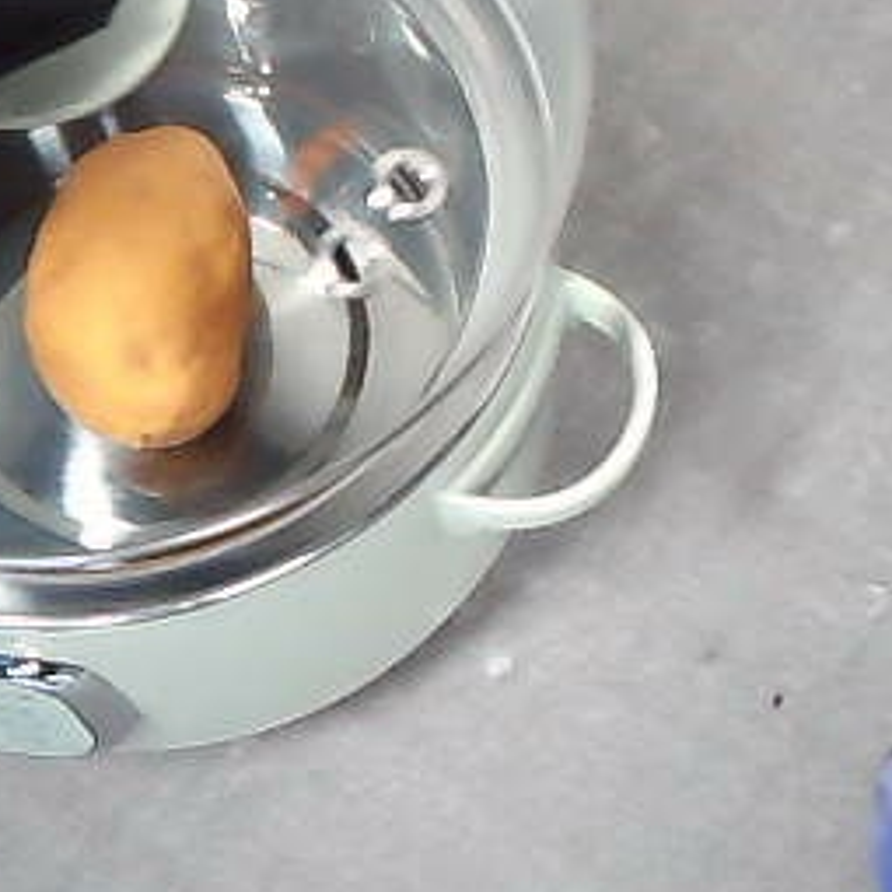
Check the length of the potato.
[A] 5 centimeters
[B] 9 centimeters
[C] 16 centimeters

B

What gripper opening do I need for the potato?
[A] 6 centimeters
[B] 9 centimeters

A

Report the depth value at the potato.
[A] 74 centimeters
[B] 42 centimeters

B

